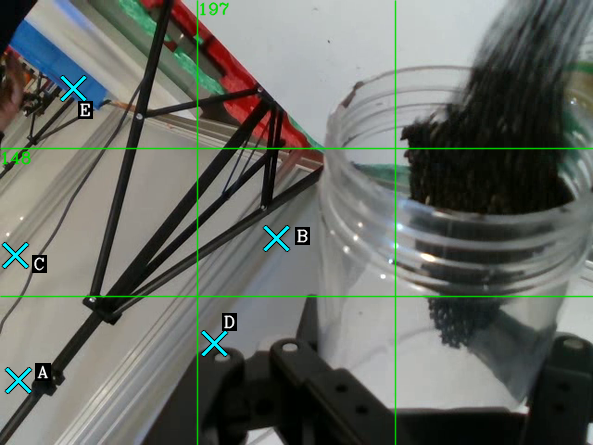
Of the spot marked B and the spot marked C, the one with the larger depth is the spot marked C.
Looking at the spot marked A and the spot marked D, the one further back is the spot marked A.
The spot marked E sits 7 ft from the camera.
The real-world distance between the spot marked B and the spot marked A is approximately 4 ft.
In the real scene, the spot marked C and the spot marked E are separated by 4 ft, point to point.
